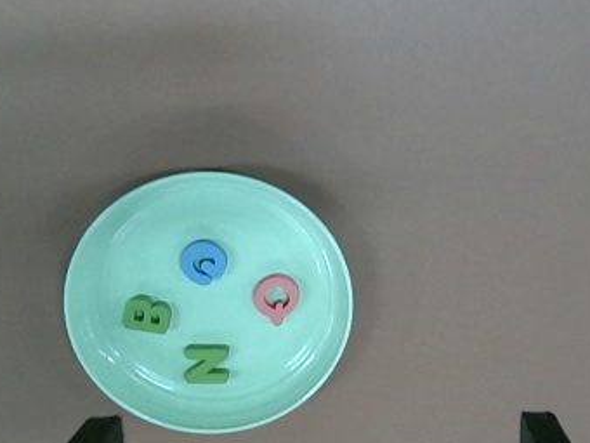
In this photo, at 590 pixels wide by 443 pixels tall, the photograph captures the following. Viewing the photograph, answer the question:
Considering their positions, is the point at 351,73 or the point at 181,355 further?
the point at 181,355

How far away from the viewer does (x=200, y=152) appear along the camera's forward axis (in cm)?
47.4

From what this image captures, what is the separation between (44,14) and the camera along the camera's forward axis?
0.446 m

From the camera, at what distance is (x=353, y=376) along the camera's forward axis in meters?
0.527

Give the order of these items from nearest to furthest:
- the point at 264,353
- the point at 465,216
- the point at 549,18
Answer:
the point at 549,18 → the point at 465,216 → the point at 264,353

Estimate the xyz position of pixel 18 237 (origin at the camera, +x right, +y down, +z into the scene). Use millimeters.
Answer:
(-192, 10, 494)

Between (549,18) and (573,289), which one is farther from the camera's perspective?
(573,289)

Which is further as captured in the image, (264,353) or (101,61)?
(264,353)

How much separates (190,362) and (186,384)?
0.018 meters

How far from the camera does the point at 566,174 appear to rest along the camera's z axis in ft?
1.555

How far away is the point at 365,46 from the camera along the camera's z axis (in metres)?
0.448

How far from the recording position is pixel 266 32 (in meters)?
0.447

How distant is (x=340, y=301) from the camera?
0.487m

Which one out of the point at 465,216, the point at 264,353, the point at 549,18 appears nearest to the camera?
the point at 549,18

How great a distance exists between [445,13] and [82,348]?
1.124ft

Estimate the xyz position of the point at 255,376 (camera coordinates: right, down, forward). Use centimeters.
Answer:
(-2.8, 11.6, 52.1)

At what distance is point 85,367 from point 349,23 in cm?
30.0

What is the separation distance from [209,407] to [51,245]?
0.165m

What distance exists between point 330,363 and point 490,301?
130 millimetres

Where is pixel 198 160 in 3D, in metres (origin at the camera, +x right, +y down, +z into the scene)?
(-0.066, -0.043, 0.476)

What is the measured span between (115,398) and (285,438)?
0.135 m

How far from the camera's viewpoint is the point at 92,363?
499mm

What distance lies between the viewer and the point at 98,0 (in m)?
0.443
